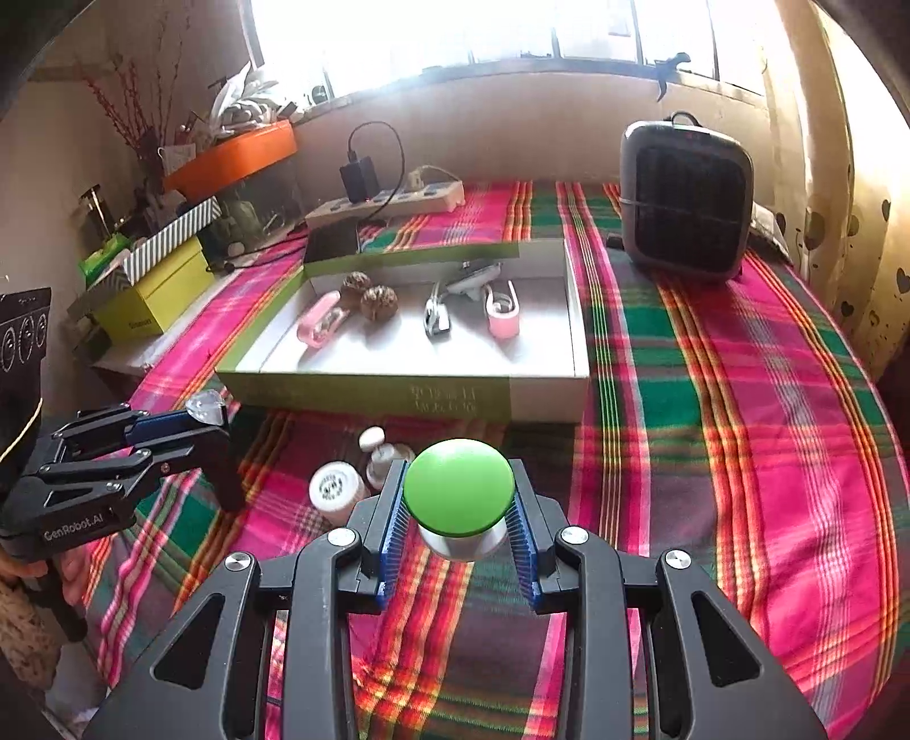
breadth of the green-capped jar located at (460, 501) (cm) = 3.2
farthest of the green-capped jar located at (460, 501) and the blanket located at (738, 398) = blanket
